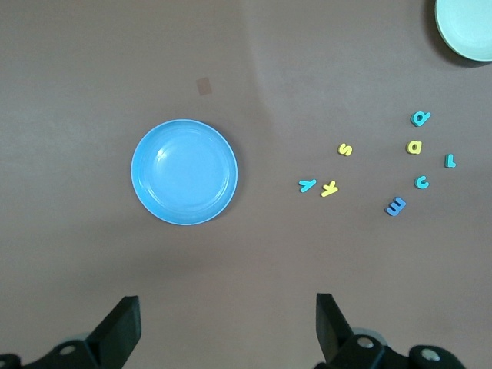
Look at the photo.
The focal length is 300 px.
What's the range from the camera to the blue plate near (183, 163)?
Roughly 56.8 cm
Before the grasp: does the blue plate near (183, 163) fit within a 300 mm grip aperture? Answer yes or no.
Yes
